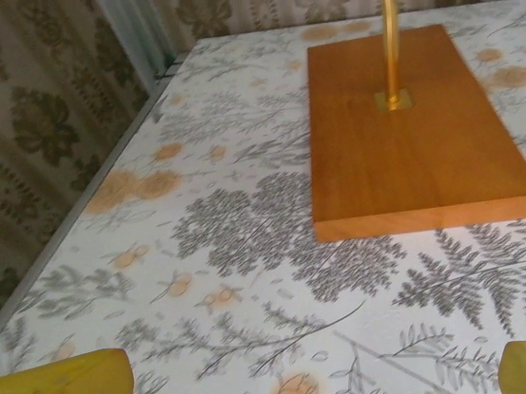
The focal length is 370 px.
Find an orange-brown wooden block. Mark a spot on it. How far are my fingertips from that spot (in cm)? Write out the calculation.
Where the fingertips would meet: pixel (314, 363), depth ≈ 9.4 cm
Orange-brown wooden block: pixel (409, 133), depth ≈ 23.5 cm
Forward = object depth - fingertip depth = 23.5 - 9.4 = 14.1 cm
Right of the fingertips ≈ 6.3 cm
Down from the fingertips ≈ -9.5 cm
Total distance = √(forward² + right² + down²) = √(14.1² + 6.3² + (-9.5)²) = 18.1 cm
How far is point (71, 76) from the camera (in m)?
0.364
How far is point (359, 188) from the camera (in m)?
0.211
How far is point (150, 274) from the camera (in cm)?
22.1
